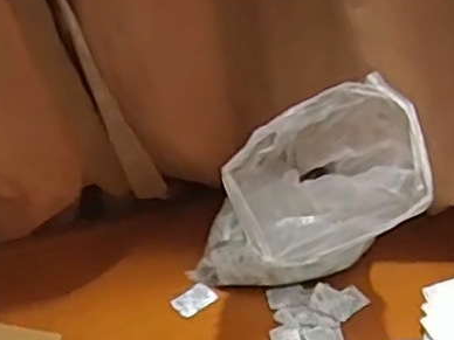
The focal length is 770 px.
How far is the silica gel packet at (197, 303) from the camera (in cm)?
79.3
